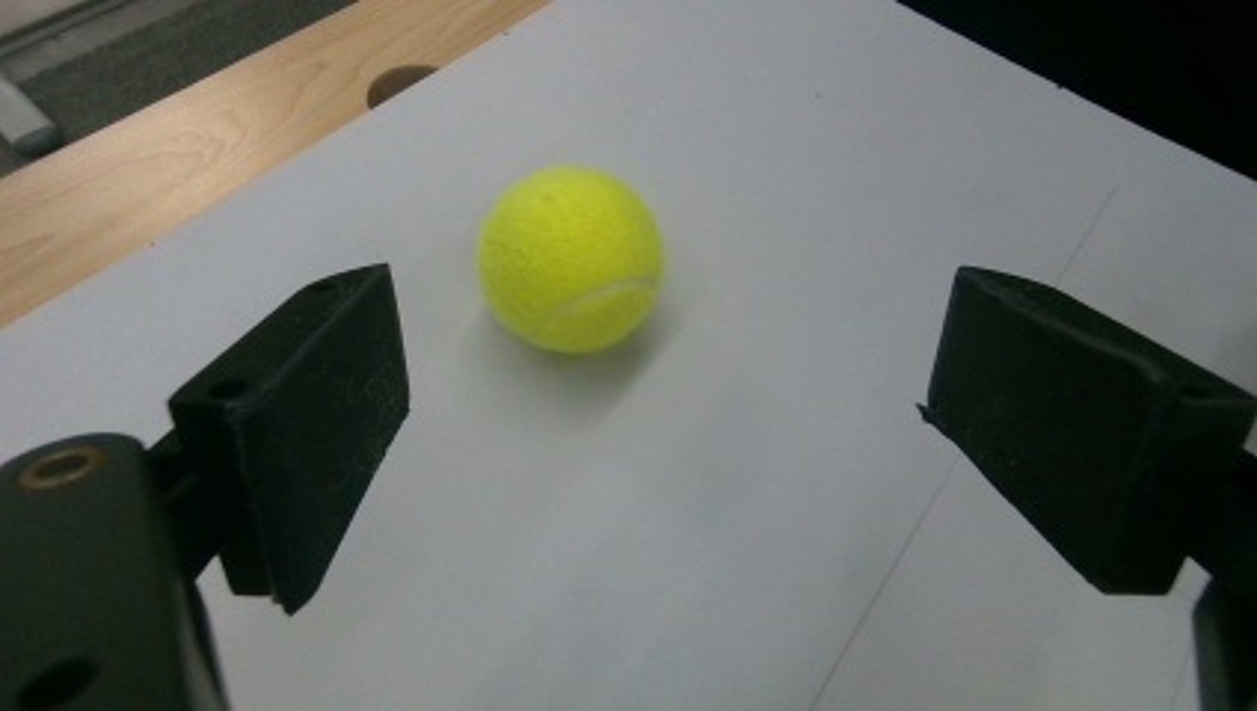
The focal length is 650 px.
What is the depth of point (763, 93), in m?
0.343
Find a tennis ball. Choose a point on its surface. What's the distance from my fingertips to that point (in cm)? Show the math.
Where the fingertips would meet: at (656, 327), depth ≈ 10.8 cm
Tennis ball: at (570, 244), depth ≈ 20.4 cm
Ahead = object depth - fingertip depth = 20.4 - 10.8 = 9.6 cm
Right of the fingertips ≈ -2.3 cm
Down from the fingertips ≈ -3.0 cm
Distance = sqrt(ahead^2 + right^2 + down^2) = sqrt(9.6^2 + (-2.3)^2 + (-3.0)^2) = 10.3 cm
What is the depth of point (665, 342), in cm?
25.8
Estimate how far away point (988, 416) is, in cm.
8.8
